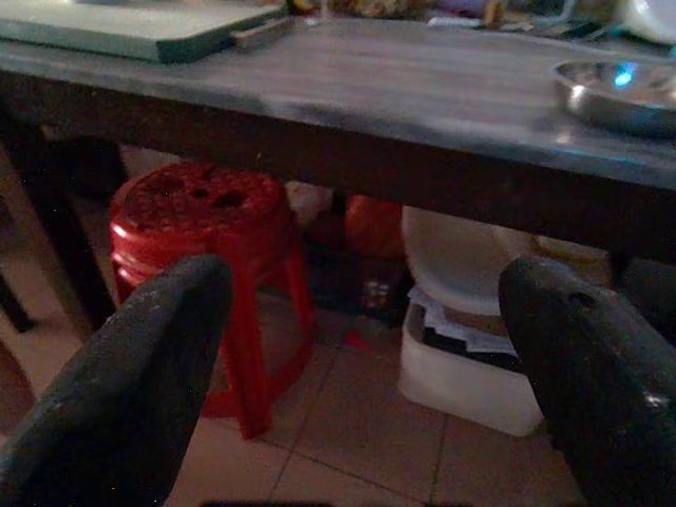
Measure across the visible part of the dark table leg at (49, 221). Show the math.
Real span ≈ 7.4 cm
Opposite edges: (24, 232), (73, 211)
Span in pixels = √((73 − 24)² + (232 − 211)²) = 53 px
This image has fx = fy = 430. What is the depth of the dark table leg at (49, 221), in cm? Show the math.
Distance = focal length × real span ÷ span in pixels = 430 × 7.4 ÷ 53 = 60.0 cm
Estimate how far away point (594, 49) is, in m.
0.527
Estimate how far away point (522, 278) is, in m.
0.094
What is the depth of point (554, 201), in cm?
30.7
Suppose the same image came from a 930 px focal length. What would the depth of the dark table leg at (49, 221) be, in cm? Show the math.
Distance = focal length × real span ÷ span in pixels = 930 × 7.4 ÷ 53 = 129.8 cm
